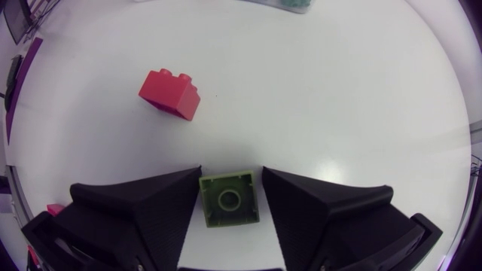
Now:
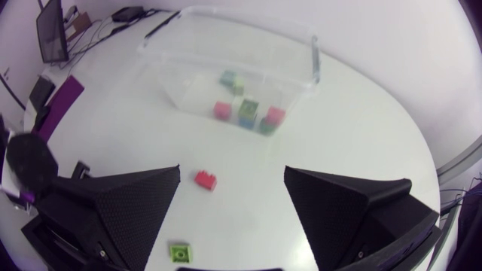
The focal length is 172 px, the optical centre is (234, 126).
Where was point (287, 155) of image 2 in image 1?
[337, 45]
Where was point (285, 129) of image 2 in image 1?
[323, 8]
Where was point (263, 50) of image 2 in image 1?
out of view
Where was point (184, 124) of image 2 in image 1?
[141, 15]
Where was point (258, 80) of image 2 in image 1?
out of view
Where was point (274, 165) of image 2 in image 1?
[320, 59]
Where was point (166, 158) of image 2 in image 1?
[107, 73]
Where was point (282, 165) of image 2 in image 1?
[335, 62]
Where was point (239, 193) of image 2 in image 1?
[252, 119]
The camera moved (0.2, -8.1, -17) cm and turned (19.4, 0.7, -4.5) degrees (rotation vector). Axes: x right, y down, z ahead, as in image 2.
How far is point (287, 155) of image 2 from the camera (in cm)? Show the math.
Match in image 1: (337, 45)
Lens distortion: too large to triangulate
Depth ≈ 32.5 cm
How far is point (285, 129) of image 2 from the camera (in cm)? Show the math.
Match in image 1: (323, 8)
Lens distortion: too large to triangulate
Depth ≈ 35.4 cm
